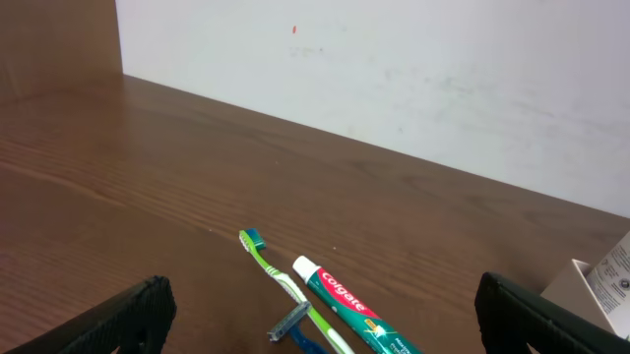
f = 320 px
Question: With pixel x growing to the right, is the gripper's x-coordinate smaller or larger than the toothpaste tube's in the camera image?
Answer: smaller

Question: Swiping the toothpaste tube toward the gripper: right or left, from the camera's view?
Answer: left

